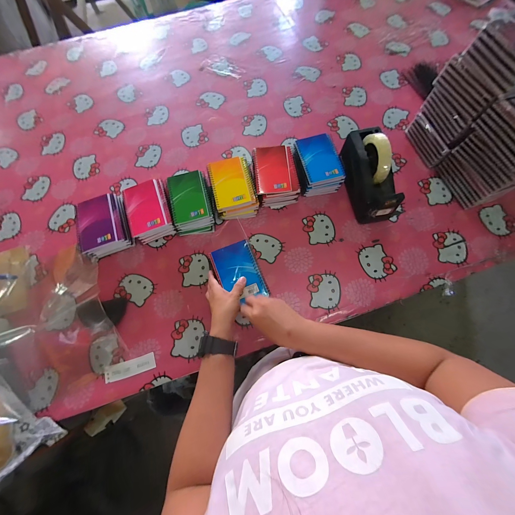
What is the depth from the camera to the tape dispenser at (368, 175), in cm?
51.2
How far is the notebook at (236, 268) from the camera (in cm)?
46.0
